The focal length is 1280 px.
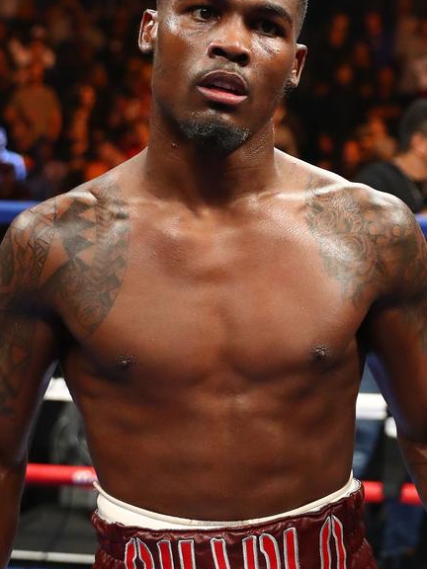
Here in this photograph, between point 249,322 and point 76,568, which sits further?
point 76,568

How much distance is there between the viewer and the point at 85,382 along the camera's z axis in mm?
1527

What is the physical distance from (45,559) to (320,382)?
2480mm

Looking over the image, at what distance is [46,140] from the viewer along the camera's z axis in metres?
7.54

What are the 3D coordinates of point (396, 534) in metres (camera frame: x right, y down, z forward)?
(0.52, 0.70, 3.58)

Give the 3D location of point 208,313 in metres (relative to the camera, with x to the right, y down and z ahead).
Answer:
(-0.01, 0.03, 1.48)

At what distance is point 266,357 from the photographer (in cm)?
147

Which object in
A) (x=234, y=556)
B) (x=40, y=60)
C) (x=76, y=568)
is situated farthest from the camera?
(x=40, y=60)

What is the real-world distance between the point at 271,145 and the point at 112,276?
0.86 feet

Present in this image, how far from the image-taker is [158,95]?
1544 millimetres

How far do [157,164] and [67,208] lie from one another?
123 mm

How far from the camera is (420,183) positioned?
13.4 ft

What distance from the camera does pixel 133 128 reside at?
7.51 m

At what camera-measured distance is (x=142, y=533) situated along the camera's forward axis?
1.47m

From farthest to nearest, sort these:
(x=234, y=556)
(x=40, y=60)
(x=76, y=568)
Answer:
(x=40, y=60), (x=76, y=568), (x=234, y=556)

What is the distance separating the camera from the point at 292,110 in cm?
834

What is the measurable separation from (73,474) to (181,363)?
1928 millimetres

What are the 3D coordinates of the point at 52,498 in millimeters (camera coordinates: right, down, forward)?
(-525, 699, 4182)

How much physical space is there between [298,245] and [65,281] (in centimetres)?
28

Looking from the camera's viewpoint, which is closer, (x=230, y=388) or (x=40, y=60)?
(x=230, y=388)

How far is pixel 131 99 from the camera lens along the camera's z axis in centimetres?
813

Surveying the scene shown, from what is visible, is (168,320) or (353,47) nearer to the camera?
(168,320)

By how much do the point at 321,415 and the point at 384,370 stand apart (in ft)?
0.46
